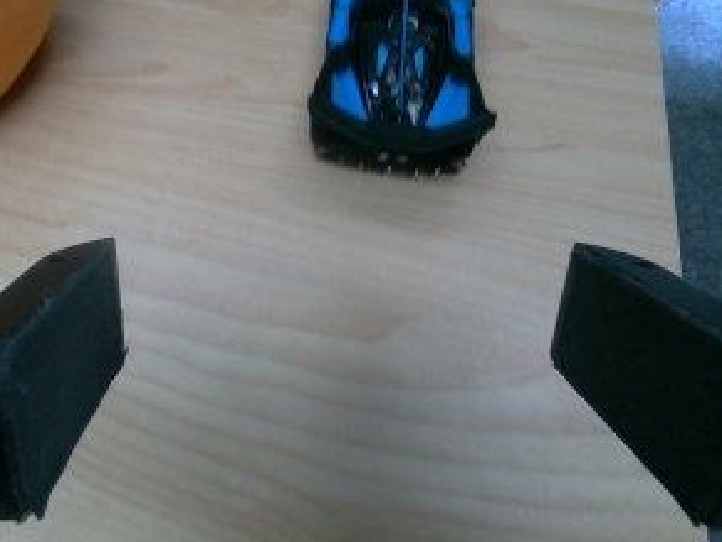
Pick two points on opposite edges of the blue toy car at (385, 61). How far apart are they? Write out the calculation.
Actual size ≈ 5.9 cm
Opposite edges: (325, 61), (473, 61)
Apparent size = 473 − 325 = 148 px
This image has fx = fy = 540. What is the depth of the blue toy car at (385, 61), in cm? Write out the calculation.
Distance = focal length × actual size ÷ apparent size = 540 × 5.9 ÷ 148 = 21.5 cm
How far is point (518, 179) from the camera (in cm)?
21.6
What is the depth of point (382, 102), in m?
0.205
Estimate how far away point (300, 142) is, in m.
0.230
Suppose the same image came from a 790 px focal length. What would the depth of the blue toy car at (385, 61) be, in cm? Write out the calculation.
Distance = focal length × actual size ÷ apparent size = 790 × 5.9 ÷ 148 = 31.5 cm
